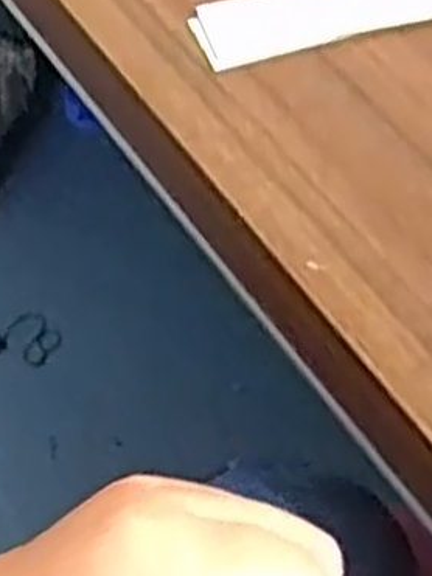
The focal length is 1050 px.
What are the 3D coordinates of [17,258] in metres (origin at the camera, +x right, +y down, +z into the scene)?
(-0.240, -0.036, 1.257)

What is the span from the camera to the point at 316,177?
17.05 inches

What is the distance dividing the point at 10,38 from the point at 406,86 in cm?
99.7

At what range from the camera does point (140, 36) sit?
467mm

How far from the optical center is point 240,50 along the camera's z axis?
1.513 feet

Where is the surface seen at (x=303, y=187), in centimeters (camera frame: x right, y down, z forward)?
(3.5, -4.1, 43.0)

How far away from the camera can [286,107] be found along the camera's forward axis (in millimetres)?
450

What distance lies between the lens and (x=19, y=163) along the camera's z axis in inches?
50.86

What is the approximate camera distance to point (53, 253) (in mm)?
1242

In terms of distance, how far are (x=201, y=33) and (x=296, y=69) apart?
0.045m

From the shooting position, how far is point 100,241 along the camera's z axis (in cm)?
122.8

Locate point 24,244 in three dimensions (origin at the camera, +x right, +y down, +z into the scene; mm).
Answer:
(-233, -53, 1261)

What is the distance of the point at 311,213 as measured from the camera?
16.68 inches

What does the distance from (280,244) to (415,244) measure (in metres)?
0.053

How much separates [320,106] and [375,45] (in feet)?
0.141

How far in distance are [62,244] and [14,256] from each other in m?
0.066

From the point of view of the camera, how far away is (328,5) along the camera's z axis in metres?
0.476
